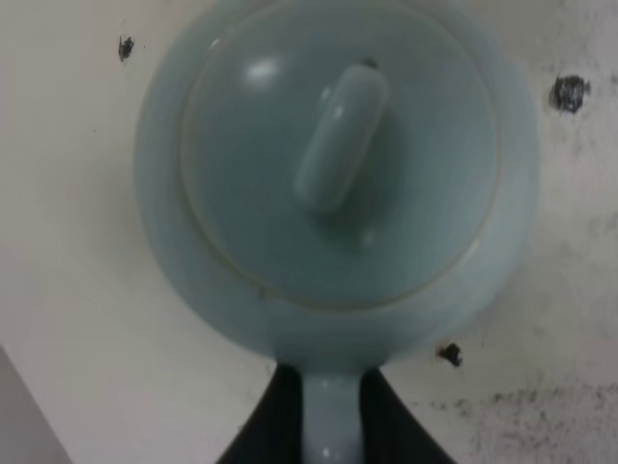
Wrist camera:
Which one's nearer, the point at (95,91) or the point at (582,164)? The point at (582,164).
